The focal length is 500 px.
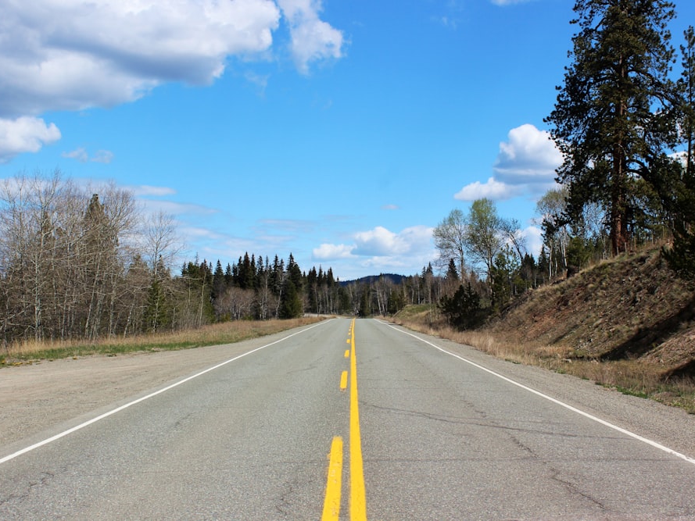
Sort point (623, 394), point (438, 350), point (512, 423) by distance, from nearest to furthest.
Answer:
point (512, 423), point (623, 394), point (438, 350)

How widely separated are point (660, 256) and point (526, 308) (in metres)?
13.1

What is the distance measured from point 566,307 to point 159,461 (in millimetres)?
26813

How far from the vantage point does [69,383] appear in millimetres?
12076

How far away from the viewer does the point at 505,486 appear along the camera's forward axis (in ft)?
15.0

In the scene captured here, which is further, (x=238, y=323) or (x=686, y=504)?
(x=238, y=323)

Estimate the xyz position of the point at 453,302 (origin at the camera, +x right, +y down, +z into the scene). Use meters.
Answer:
(10.13, 4.03, 47.04)

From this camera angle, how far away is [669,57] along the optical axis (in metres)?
23.4

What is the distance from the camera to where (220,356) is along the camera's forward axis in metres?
18.4

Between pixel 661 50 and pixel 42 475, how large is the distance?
28.7 metres

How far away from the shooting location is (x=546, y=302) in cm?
3134

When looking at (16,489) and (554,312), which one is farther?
(554,312)

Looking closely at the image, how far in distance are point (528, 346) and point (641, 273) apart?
6.08 metres

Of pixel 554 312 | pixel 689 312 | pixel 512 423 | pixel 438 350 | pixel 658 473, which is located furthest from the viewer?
pixel 554 312

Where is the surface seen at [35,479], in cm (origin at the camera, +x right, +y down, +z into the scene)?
(-309, 217, 500)

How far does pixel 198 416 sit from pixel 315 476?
3.48 meters

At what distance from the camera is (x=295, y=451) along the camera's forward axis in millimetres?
5799

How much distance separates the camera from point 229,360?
16.6m

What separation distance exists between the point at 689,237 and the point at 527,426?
8.51m

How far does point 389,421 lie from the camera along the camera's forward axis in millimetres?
7327

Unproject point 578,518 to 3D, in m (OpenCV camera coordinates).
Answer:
(1.81, 2.02, 3.85)

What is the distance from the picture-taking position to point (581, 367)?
1511 cm

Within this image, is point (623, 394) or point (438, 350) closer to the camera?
point (623, 394)
